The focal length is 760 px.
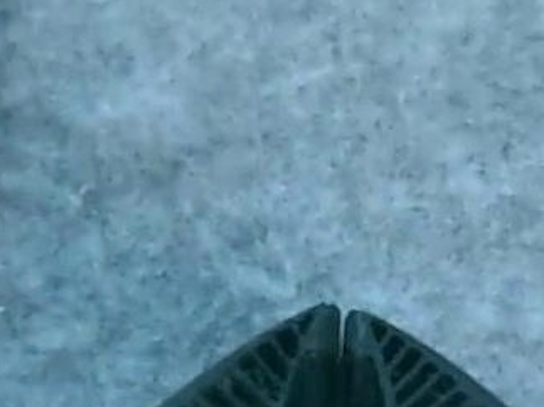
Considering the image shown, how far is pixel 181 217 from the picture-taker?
14.7 cm

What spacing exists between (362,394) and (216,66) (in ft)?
0.23

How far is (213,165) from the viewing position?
147 millimetres

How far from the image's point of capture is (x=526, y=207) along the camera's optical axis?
0.437ft

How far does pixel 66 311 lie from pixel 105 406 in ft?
0.06

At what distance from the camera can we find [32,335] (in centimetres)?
15.1

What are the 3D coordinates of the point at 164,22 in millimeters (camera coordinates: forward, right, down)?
(153, -21, -35)

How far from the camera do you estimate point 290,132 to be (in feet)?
0.47

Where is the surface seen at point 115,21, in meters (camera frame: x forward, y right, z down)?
(0.155, -0.030, -0.036)

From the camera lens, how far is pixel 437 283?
0.443 ft

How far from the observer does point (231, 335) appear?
14.2 cm

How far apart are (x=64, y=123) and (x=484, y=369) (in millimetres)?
92

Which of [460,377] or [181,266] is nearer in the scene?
[460,377]

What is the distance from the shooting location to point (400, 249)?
0.14m

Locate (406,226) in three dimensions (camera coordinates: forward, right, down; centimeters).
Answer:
(13.8, 2.5, 0.4)

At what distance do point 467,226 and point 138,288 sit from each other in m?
0.06

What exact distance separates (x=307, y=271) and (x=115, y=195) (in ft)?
0.13

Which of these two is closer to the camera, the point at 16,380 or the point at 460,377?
the point at 460,377

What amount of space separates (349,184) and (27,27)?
0.236 ft

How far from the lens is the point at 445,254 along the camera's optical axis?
135mm
